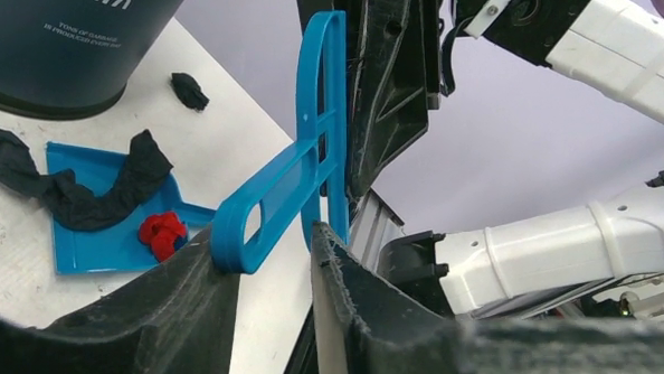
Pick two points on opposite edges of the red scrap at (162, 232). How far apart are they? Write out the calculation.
Actual size ≈ 3.6 cm
Edges: (148, 246), (179, 218)
Size in the image = √((179 − 148)² + (246 − 218)²) = 42 px
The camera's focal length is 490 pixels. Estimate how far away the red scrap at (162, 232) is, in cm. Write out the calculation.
Depth = focal length × actual size ÷ size in the image = 490 × 3.6 ÷ 42 = 42.0 cm
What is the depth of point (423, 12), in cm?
25.0
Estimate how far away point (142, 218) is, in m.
0.44
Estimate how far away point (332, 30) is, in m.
0.19
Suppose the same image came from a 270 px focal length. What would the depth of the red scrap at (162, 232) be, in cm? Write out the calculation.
Depth = focal length × actual size ÷ size in the image = 270 × 3.6 ÷ 42 = 23.1 cm
